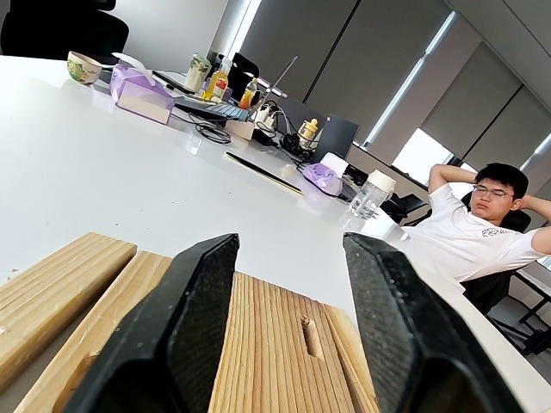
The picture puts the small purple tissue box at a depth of twenty inches.
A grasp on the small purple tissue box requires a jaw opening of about three inches.
